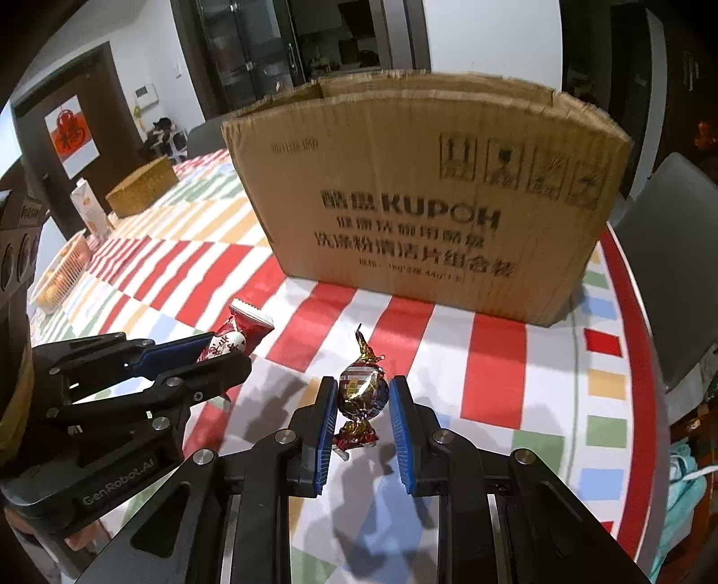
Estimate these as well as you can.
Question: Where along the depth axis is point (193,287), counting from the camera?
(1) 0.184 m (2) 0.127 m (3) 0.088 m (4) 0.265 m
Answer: 4

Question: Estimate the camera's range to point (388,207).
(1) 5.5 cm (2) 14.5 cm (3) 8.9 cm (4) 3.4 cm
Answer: 2

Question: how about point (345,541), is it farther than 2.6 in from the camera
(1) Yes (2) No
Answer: 1

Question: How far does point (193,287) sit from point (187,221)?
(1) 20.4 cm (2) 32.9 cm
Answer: 1

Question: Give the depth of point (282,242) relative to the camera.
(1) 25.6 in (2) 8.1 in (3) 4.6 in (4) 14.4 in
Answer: 2

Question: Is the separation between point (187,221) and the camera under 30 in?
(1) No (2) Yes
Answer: 2

